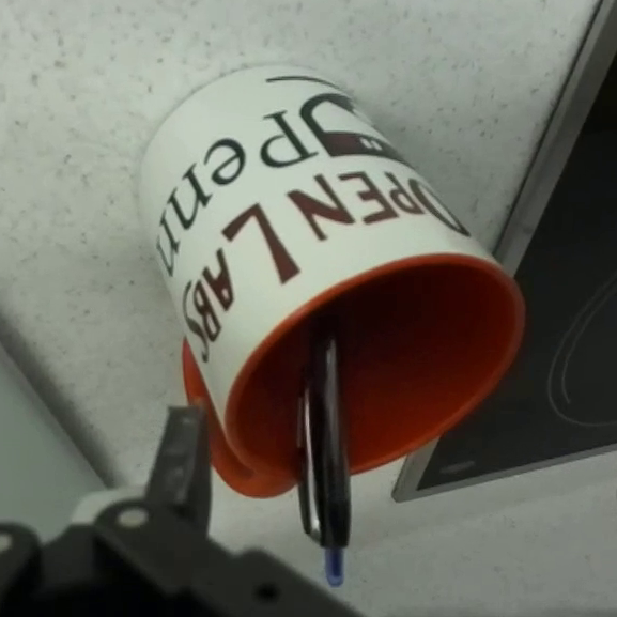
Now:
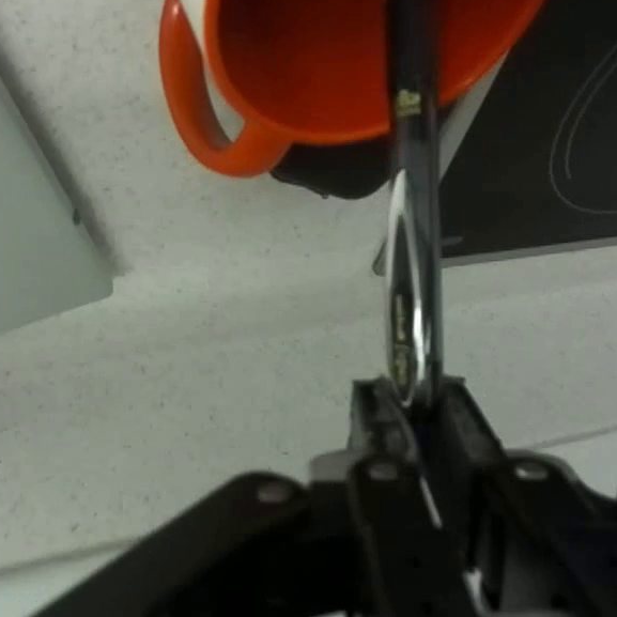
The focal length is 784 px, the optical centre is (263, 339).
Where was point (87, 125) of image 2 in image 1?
[119, 420]
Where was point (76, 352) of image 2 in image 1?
hidden
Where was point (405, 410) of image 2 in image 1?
on the gripper
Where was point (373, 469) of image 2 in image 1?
on the gripper
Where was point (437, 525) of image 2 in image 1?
on the gripper
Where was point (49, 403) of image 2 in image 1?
out of view
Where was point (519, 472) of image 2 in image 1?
on the gripper
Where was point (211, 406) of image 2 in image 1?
out of view
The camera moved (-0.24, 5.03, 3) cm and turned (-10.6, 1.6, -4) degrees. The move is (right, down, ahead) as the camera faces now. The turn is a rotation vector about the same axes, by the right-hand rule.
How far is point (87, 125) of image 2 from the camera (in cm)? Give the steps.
Same point in image 1: (119, 420)
Lens distortion: small
With the camera's turn undone = (119, 420) rotated by (10.6, -1.6, 4) degrees = (96, 264)
Parallax in y = 264 - 125 = 139 px
Pixels from centre = 264 - 339 = -75 px
Depth = (focal length × move down - pixels from centre × move ahead) / parallax = (784 × 5.03 - (-75) × 3) / 139 = (3943.52 - (-225)) / 139 = 4168.52 / 139 = 30.0 cm
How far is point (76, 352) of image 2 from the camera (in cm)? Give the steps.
Same point in image 1: hidden, so can't triangulate
Estimated depth ≈ 42.8 cm
